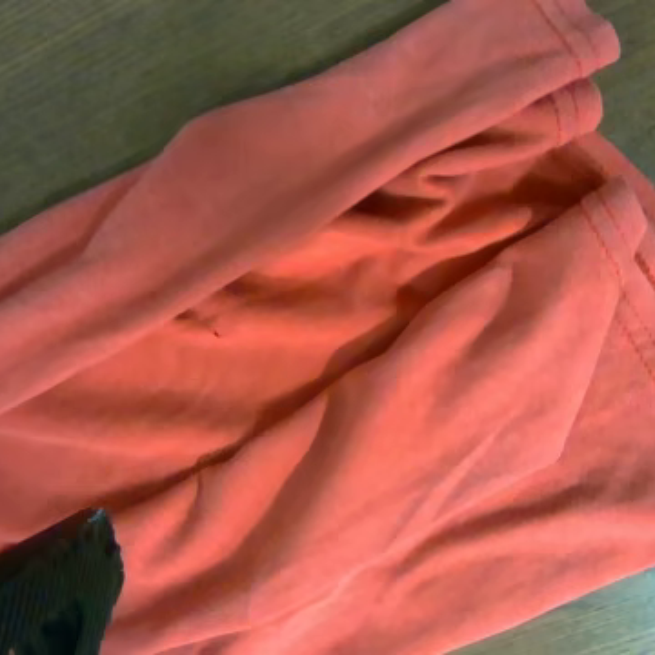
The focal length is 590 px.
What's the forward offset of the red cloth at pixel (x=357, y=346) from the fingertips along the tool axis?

12.1 cm.

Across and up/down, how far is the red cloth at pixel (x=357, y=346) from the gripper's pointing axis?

1.3 cm to the left, 2.5 cm down.

